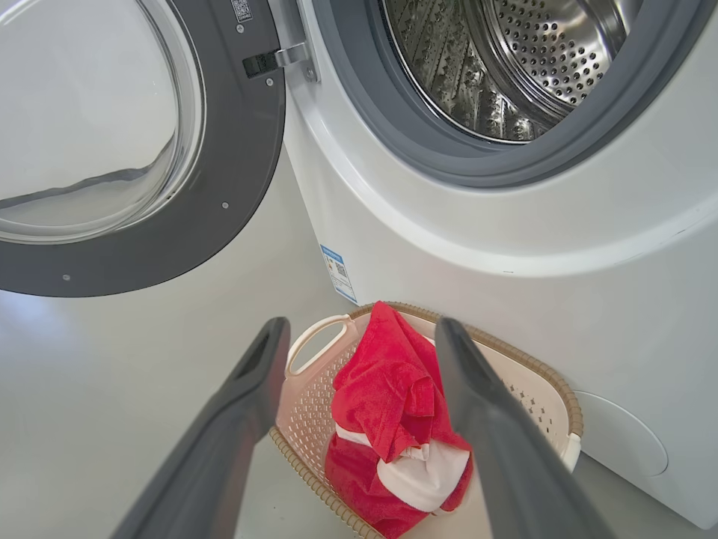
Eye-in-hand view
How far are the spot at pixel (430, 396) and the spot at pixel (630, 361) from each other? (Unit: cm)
15.6 centimetres
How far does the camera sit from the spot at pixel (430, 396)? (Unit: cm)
33.3 centimetres
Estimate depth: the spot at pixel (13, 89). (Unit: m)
0.283 metres
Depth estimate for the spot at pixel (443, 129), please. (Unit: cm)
38.0 centimetres
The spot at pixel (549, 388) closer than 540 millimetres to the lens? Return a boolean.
true
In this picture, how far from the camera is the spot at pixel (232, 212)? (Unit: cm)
44.5 centimetres
